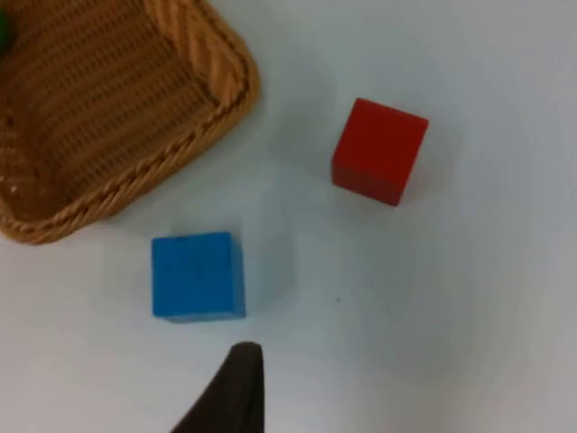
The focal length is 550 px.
Q1. closest to cam between the basket @ x=119, y=90 and the blue cube @ x=196, y=270?
Options: the basket | the blue cube
A1. the blue cube

Q2. To grasp the red block @ x=377, y=149, what opening width is needed?
Options: 2.3 cm | 4.8 cm | 10.2 cm | 21.6 cm
A2. 4.8 cm

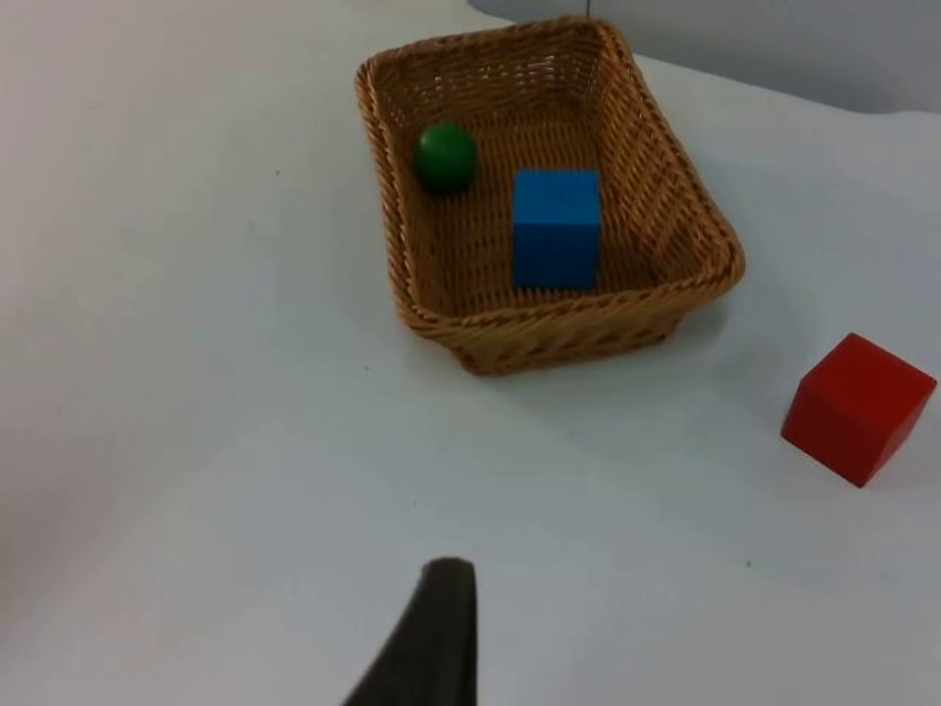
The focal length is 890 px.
Q3. closest to cam between the green ball @ x=446, y=150 and the basket @ x=550, y=94?
Options: the green ball | the basket
A3. the green ball

Q4. To grasp the green ball @ x=446, y=150, what opening width is needed?
Options: 4.2 cm | 1.9 cm
A4. 4.2 cm

